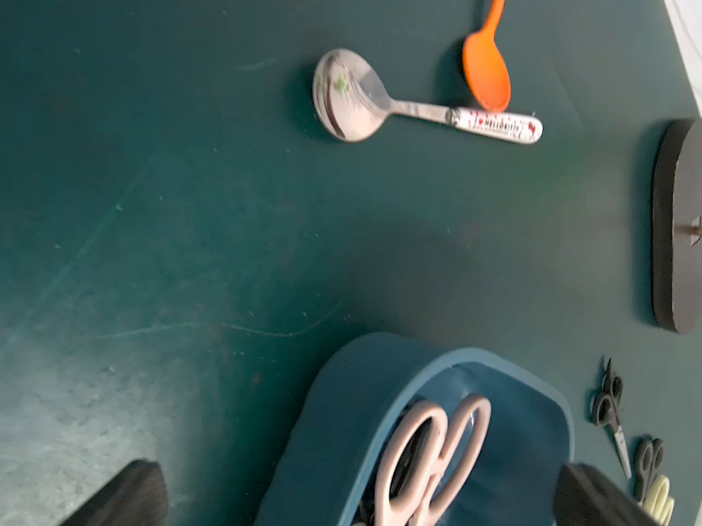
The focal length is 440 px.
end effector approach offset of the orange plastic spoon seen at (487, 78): 8 in
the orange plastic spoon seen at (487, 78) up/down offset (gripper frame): up by 2 in
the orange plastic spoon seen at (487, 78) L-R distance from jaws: right by 3 in
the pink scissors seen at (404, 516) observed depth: 9 in
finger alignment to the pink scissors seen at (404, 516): right by 1 in, down by 5 in
